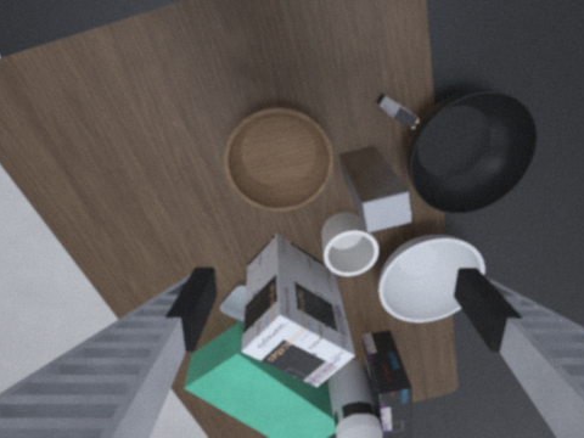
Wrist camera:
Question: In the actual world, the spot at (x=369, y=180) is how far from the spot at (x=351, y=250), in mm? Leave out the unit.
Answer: 137

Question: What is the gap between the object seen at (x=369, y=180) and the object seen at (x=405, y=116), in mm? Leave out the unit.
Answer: 36

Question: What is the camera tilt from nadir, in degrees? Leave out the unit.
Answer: 30

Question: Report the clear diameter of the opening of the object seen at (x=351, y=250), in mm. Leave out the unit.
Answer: 50

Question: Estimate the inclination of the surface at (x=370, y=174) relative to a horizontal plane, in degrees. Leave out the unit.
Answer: 90

